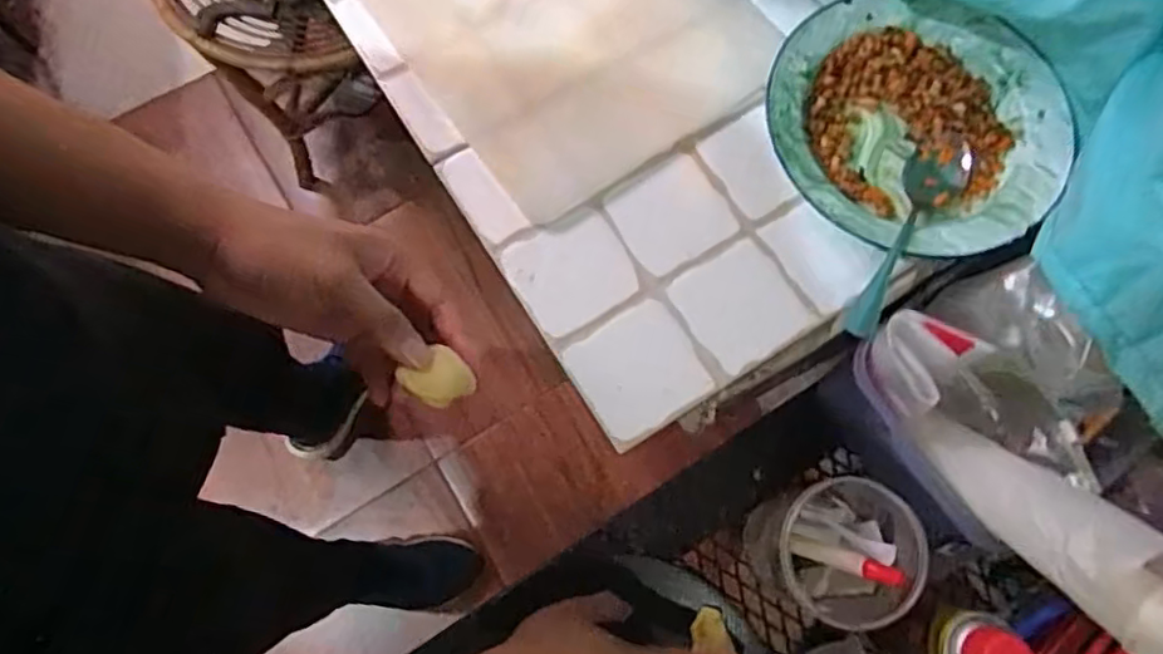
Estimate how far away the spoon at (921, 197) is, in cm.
53.3
